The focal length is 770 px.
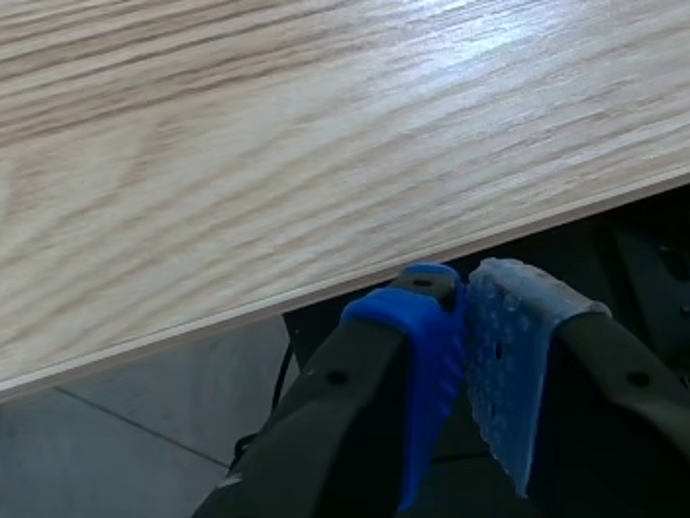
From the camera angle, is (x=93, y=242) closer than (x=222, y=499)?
No

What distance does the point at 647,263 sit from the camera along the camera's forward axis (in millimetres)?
353

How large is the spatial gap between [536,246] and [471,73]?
0.801ft

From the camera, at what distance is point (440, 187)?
128 millimetres

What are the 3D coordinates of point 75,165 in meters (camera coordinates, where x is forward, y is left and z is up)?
(0.127, 0.043, 0.015)

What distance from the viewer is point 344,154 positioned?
12.9 centimetres

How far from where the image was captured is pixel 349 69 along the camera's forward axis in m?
0.131

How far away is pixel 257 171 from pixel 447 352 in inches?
1.68

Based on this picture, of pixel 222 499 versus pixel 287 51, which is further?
pixel 287 51

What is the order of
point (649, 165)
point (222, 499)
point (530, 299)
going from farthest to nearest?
point (649, 165) → point (530, 299) → point (222, 499)

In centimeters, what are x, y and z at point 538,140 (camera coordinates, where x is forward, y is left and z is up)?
(13.0, -3.3, 2.0)

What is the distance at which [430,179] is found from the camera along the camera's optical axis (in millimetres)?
129

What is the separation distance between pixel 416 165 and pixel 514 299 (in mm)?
31

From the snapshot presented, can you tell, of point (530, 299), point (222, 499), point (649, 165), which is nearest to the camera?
point (222, 499)

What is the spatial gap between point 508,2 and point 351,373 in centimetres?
7.7

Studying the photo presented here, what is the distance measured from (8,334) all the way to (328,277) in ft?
0.164

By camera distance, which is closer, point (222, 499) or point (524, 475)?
point (222, 499)

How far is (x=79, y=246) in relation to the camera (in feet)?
0.411

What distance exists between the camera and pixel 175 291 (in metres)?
0.125

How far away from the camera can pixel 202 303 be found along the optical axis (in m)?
0.124

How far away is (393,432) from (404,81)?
0.061 m

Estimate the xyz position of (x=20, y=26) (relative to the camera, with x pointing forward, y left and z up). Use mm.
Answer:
(131, 53, 38)

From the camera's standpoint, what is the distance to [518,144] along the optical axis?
0.130 metres
